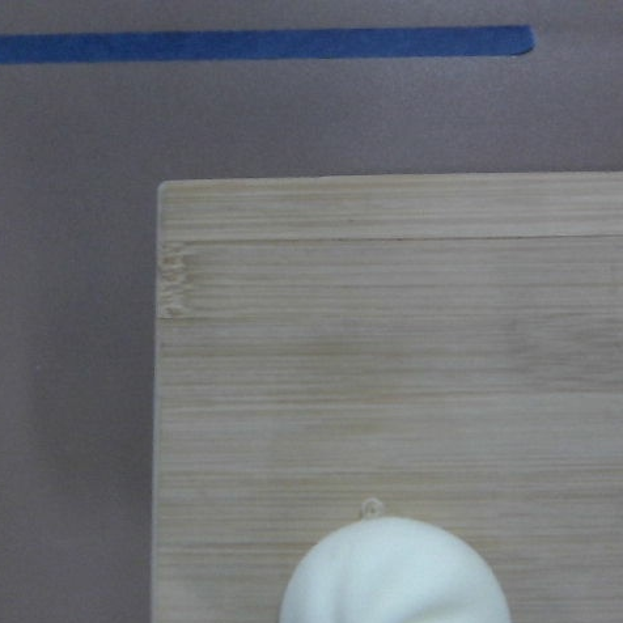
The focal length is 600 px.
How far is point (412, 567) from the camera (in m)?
0.152
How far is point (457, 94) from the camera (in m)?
0.197
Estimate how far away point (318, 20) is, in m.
0.199
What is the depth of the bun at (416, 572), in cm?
16.0
